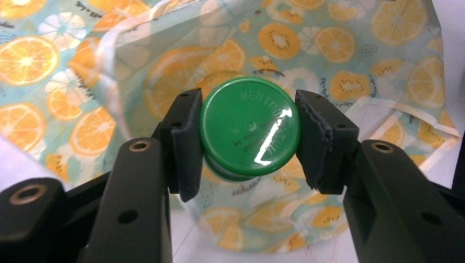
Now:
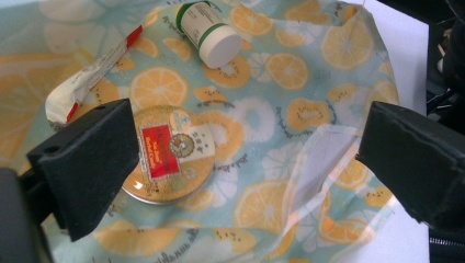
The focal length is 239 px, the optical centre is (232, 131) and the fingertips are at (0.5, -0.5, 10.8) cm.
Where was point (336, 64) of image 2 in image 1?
[384, 38]
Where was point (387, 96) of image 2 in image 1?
[432, 73]
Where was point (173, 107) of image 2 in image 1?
[236, 72]
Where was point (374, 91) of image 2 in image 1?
[419, 67]
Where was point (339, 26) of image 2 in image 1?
[393, 1]
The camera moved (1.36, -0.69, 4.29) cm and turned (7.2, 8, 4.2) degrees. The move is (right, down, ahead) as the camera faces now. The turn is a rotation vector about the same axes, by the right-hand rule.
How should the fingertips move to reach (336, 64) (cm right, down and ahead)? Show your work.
Match in image 1: (384, 38)
Lens distortion: small
Without the rotation = (384, 38) rotated by (-7.2, -8, -4.2) degrees = (331, 68)
Disparity in x = 331 - 336 = -5 px, too small to triangulate
Depth by eye ≈ 24.5 cm
Right of the camera = (x - centre x) · depth / focal length = (336 - 232) · 24.5 / 239 = 10.7 cm
Down from the camera = (y - centre y) · depth / focal length = (64 - 131) · 24.5 / 239 = -6.9 cm
Offset = (right, down, depth) - fingertips = (10.7, -6.9, 24.5) - (0.5, -0.5, 10.8) = (10.2, -6.4, 13.7) cm
Would closing now pinch that exact spot? no
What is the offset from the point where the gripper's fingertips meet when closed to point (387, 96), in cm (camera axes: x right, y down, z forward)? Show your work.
Match in image 1: (432, 73)
Lens distortion: small
Without the rotation = (432, 73) rotated by (-7.2, -8, -4.2) degrees = (374, 96)
Disparity in x = 374 - 387 = -13 px
Pixels from centre = 374 - 232 = 142 px
Depth = (focal length · move right - pixels from centre · move ahead) / disparity = (239 · 1.36 - 142 · 4.29) / (-13) = (325.04 - 609.18) / (-13) = -284.14 / (-13) = 21.9 cm
Right of the camera ≈ 14.4 cm
Down from the camera ≈ -3.2 cm
Offset = (right, down, depth) - fingertips = (14.4, -3.2, 21.9) - (0.5, -0.5, 10.8) = (13.9, -2.7, 11.1) cm
Would closing now pinch that exact spot? no
